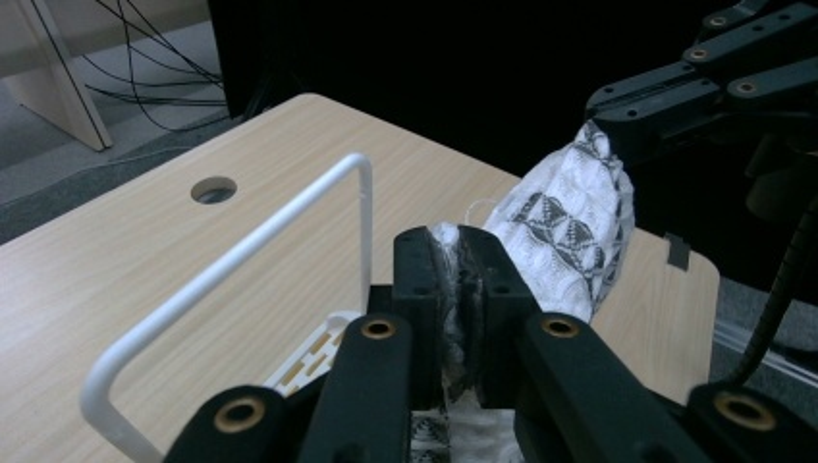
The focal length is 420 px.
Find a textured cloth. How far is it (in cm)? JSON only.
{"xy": [560, 220], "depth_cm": 14.6}
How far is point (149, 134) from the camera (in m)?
1.590
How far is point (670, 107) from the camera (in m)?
0.136
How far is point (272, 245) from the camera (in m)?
0.419
